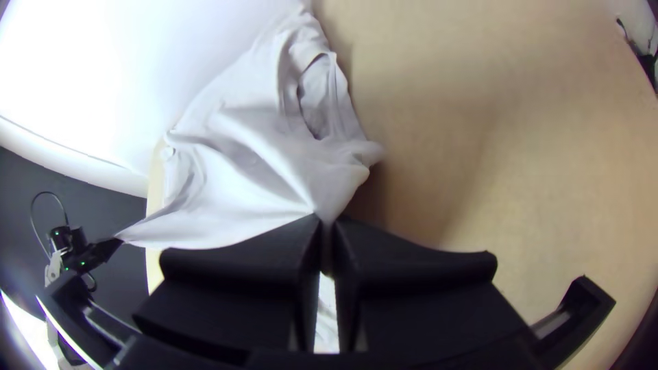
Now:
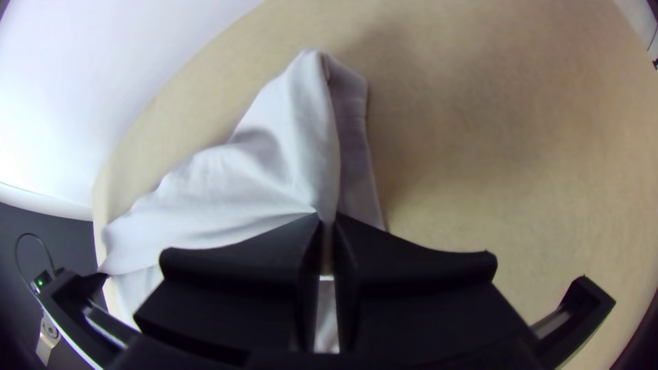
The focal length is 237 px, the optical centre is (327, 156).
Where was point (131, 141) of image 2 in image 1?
[219, 87]
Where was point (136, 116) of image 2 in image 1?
[223, 71]
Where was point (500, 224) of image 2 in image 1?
[460, 66]
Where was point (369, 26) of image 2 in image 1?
[393, 0]
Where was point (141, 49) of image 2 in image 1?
[241, 18]
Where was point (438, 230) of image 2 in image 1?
[428, 71]
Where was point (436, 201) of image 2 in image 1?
[426, 60]
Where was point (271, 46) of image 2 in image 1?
[340, 13]
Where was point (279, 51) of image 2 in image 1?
[345, 15]
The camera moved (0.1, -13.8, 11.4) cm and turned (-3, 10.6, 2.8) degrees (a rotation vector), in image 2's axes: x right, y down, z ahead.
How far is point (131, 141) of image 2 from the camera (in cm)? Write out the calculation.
In image 1: (219, 87)
Lens distortion: too large to triangulate
Depth ≈ 29.6 cm
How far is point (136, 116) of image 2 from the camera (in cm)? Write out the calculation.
In image 1: (223, 71)
Lens distortion: too large to triangulate
Depth ≈ 31.1 cm
